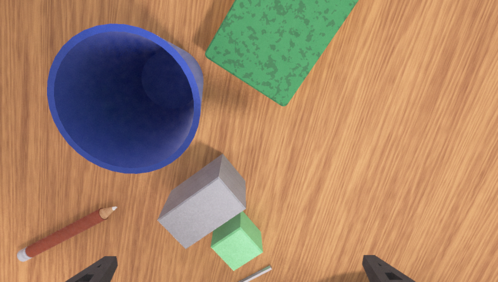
Q: Estimate the straight-line distance from the gripper tips to the pen near (x=64, y=233). Report lengths in m. Just the number.
A: 0.200
Q: Please state the horizontal and vertical adjustment that aligns the gripper's axis with the sponge near (x=276, y=42). Report lengths in m. Just the number. Positive means left and up.
A: -0.022, 0.081
Q: Of the cup near (x=125, y=97) and the driver bit near (x=256, y=274), which is nearer to your fingertips?
A: cup
Q: Going by the picture from the wrist, should the gripper shift up or shift down to point at pixel (x=93, y=73)?
A: up
